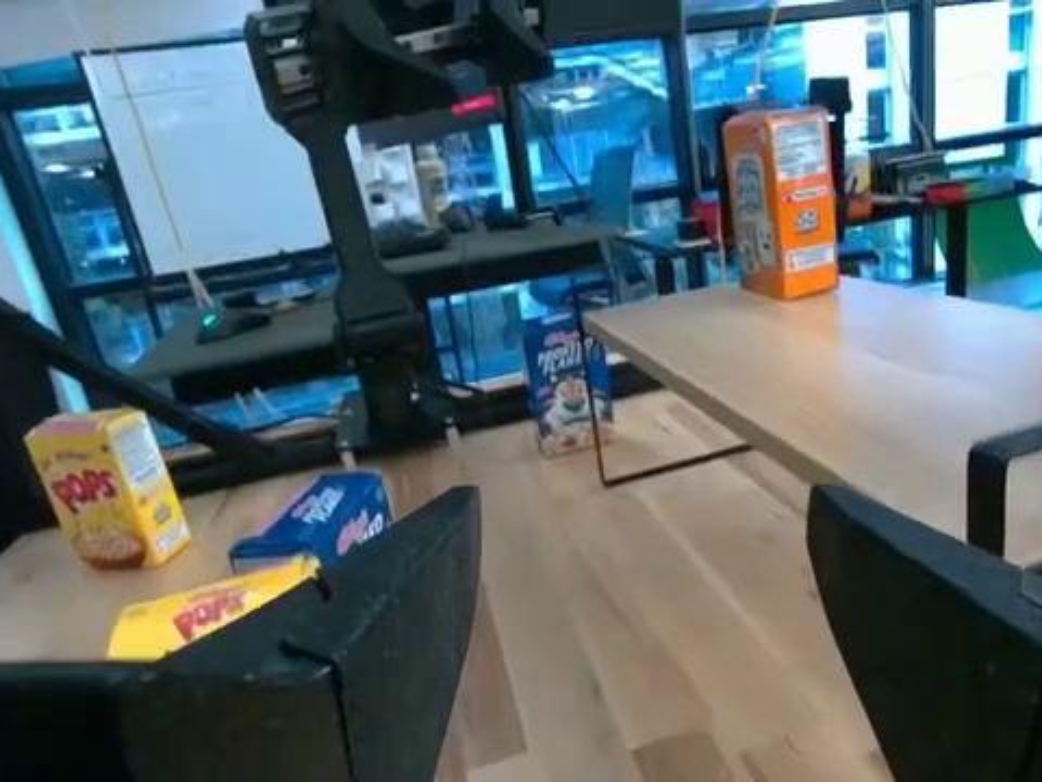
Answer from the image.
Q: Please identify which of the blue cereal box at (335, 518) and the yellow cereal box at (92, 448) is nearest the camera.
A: The blue cereal box
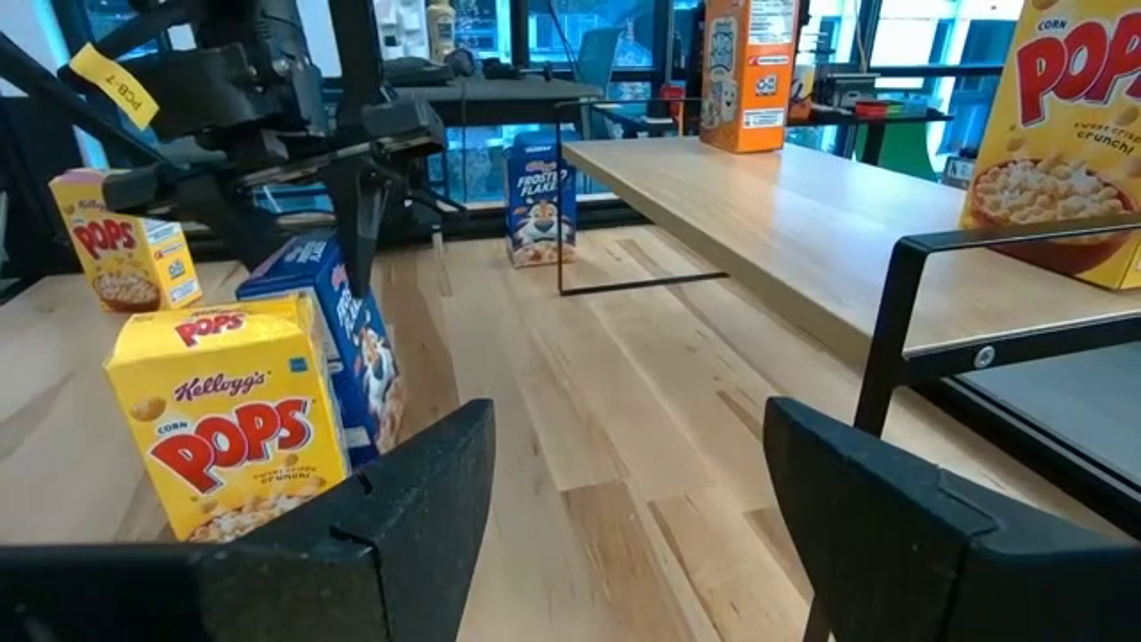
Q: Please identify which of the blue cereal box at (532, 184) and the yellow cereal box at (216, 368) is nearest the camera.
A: The yellow cereal box
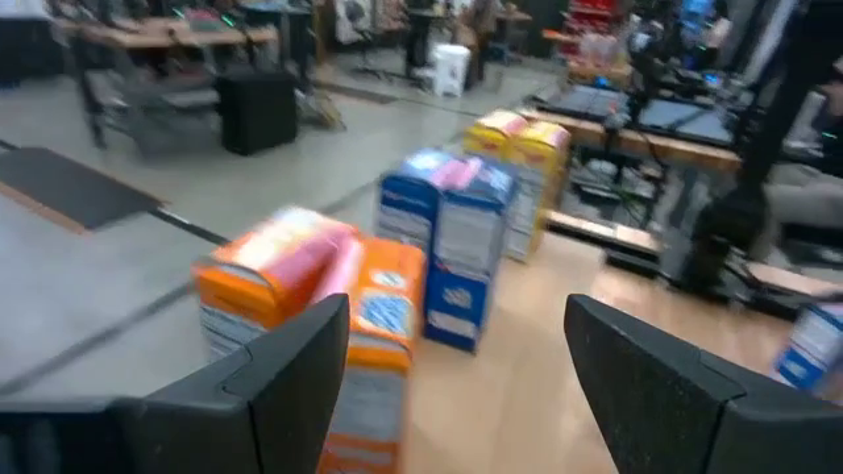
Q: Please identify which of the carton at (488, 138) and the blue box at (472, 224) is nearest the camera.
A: The blue box
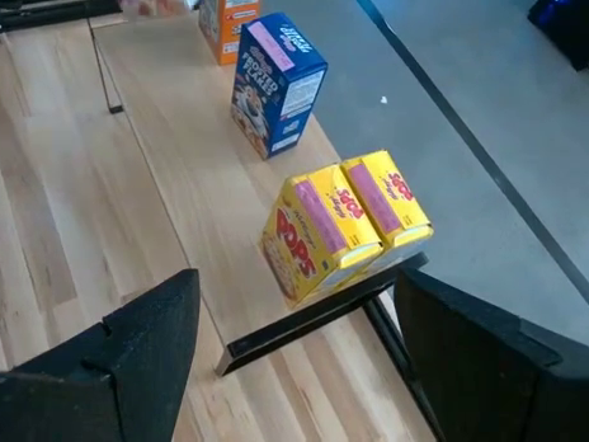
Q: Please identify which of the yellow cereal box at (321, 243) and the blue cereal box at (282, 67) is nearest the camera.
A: The yellow cereal box
